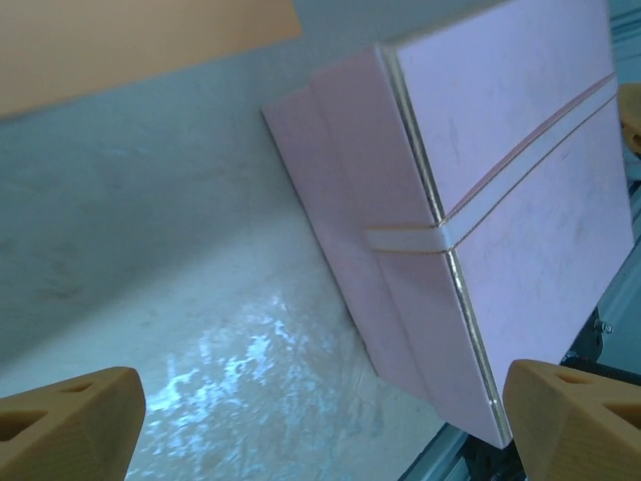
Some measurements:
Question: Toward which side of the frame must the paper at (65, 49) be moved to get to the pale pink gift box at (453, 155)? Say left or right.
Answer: right

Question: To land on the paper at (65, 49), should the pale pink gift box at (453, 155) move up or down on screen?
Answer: up

